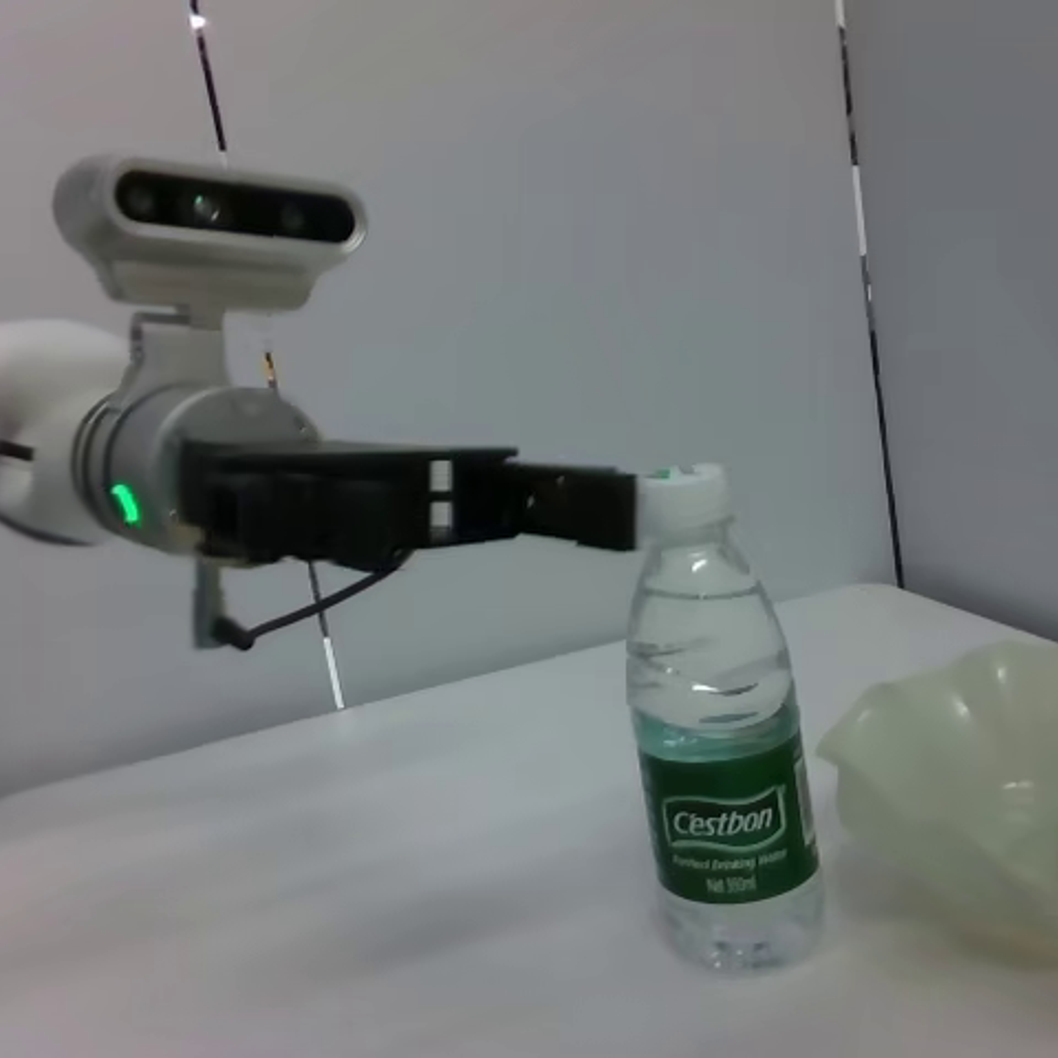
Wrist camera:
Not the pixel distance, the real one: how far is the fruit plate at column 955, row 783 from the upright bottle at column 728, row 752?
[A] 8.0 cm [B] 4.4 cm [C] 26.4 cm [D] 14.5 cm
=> D
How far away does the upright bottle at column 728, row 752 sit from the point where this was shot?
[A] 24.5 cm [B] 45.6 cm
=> B
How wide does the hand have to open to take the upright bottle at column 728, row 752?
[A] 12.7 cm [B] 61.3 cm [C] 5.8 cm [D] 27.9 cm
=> C
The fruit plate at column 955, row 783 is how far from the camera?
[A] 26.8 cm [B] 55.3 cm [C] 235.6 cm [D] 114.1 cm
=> B
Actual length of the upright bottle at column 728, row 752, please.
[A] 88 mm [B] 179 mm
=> B
